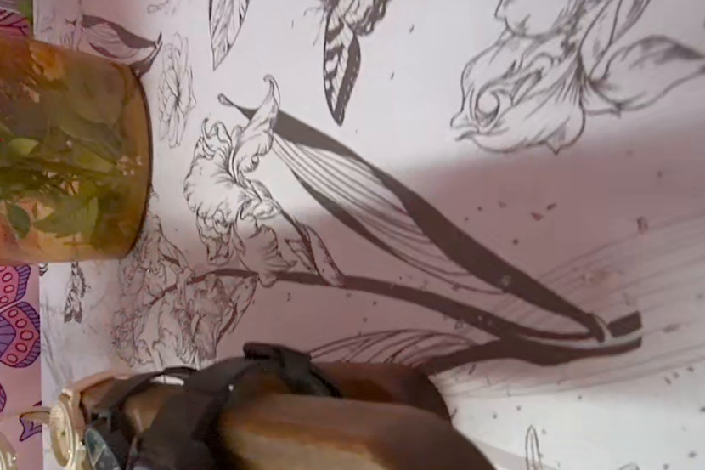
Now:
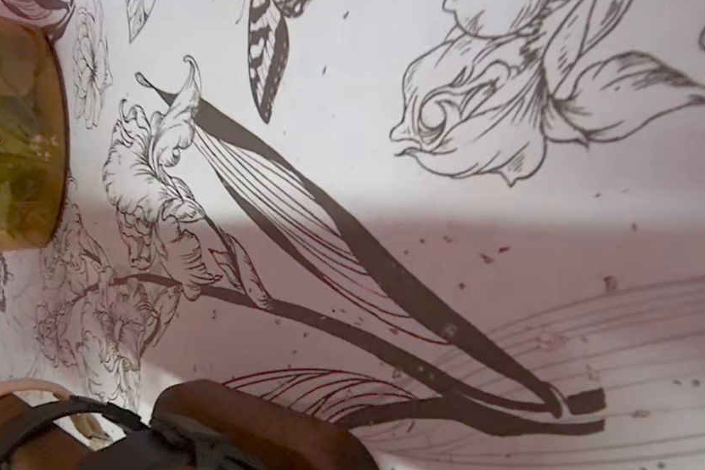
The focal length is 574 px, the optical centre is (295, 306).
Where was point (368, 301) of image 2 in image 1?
[432, 265]
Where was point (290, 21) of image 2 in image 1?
[362, 38]
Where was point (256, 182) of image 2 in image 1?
[330, 176]
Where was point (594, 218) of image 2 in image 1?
[626, 171]
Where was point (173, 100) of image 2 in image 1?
[253, 115]
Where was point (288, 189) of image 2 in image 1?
[359, 178]
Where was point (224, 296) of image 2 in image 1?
[299, 279]
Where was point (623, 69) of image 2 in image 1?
[646, 50]
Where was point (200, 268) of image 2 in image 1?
[276, 258]
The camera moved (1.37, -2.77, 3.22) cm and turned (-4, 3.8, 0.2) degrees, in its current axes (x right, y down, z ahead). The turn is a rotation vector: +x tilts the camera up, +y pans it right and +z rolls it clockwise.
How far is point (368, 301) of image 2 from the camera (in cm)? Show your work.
Match in image 1: (432, 265)
Lens distortion: small
Without the rotation = (432, 265) rotated by (4, -3.8, -0.2) degrees = (393, 225)
Parallax in y = 225 - 301 = -76 px
Pixels from centre = 225 - 306 = -81 px
Depth = (focal length × move down - pixels from centre × move ahead) / parallax = (574 × (-2.77) - (-81) × 3.22) / (-76) = (-1589.98 - (-260.82)) / (-76) = -1329.16 / (-76) = 17.5 cm
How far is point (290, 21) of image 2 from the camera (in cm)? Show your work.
Match in image 1: (362, 38)
Lens distortion: small, but non-square pixels can throw off triangulation
Depth by eye ≈ 19.9 cm
